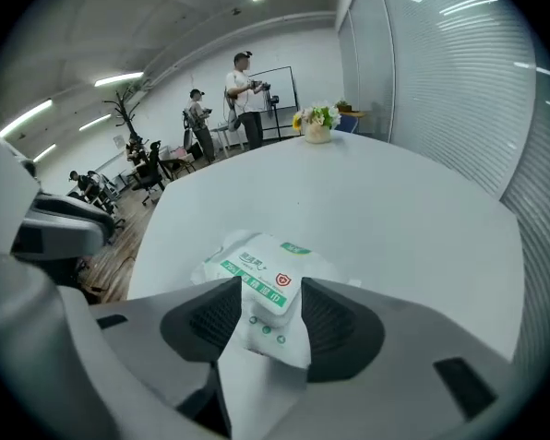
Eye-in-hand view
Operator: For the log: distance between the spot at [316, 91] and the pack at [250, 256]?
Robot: Looks like 387.2 cm.
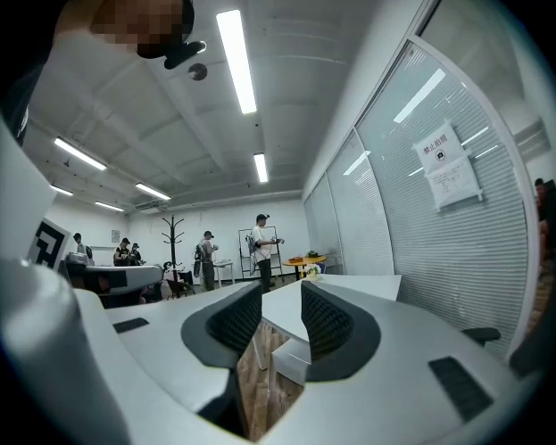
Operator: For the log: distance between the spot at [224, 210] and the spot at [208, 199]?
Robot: Looks like 80.3 cm.
